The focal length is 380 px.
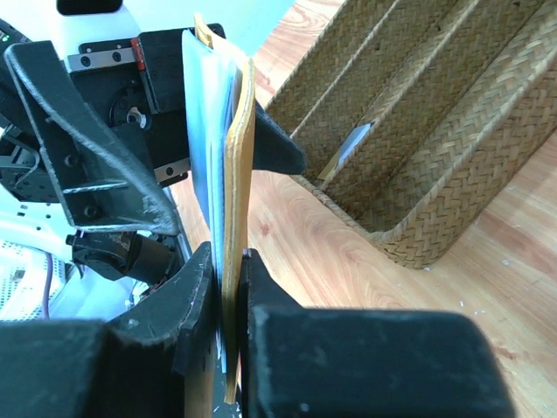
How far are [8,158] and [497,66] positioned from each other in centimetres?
42.7

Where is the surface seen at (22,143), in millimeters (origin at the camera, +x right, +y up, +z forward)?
(-209, 53, 287)

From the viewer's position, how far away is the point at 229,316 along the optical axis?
10.6 centimetres

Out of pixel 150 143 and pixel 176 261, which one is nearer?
pixel 150 143

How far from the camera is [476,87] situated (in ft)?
1.11

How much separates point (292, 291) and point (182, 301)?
30.3cm

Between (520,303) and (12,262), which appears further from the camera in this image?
(12,262)

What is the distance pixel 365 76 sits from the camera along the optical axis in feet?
1.28

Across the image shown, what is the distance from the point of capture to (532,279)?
25.6cm

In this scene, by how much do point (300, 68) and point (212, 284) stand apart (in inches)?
14.99

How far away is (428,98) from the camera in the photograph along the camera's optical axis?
328 millimetres

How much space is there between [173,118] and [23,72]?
0.322ft

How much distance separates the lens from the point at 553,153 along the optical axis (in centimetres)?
28.0

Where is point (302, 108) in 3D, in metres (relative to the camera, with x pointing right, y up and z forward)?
(0.029, 0.125, 0.473)

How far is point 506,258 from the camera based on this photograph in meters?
0.27

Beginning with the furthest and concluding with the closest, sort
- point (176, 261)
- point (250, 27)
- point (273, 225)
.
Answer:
1. point (250, 27)
2. point (176, 261)
3. point (273, 225)

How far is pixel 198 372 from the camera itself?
8.9 cm

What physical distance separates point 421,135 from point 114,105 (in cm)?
25.9

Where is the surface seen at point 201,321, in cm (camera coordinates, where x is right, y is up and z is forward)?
(-1.8, -2.7, 8.8)

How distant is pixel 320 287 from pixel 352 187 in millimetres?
100

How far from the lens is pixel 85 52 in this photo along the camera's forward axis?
21.0 cm

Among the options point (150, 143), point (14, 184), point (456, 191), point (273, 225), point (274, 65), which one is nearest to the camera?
point (150, 143)

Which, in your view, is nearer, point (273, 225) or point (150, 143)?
point (150, 143)
